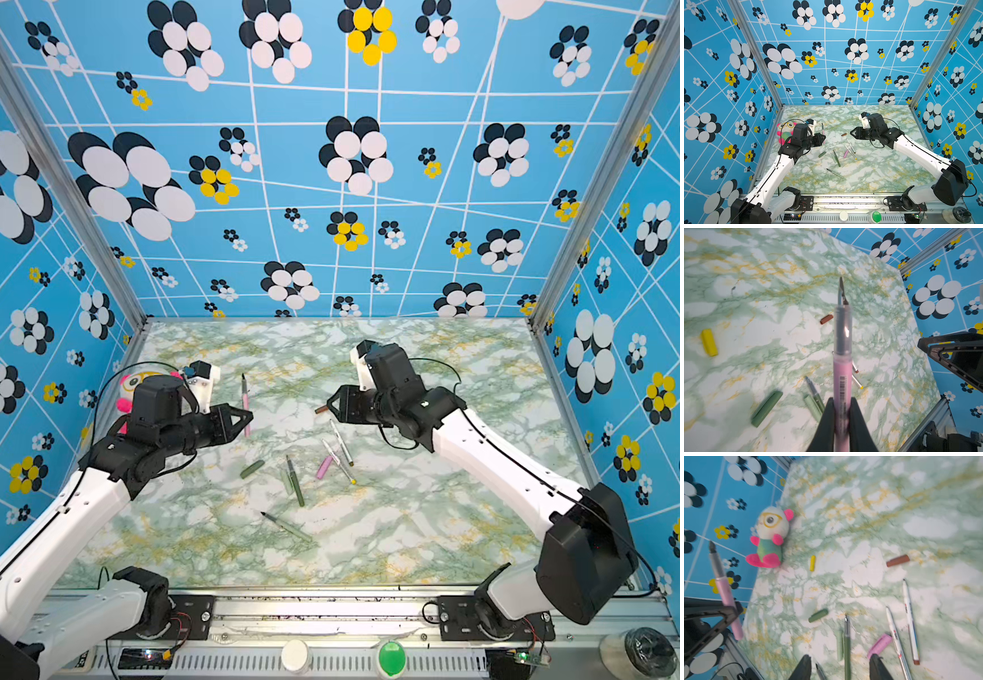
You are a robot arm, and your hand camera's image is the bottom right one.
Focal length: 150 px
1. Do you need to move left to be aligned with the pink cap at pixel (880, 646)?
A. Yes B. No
B
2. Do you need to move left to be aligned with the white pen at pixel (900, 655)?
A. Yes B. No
B
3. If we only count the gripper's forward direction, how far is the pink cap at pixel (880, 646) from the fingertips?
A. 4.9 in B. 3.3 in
A
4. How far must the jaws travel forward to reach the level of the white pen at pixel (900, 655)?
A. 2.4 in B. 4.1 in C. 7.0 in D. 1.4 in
B
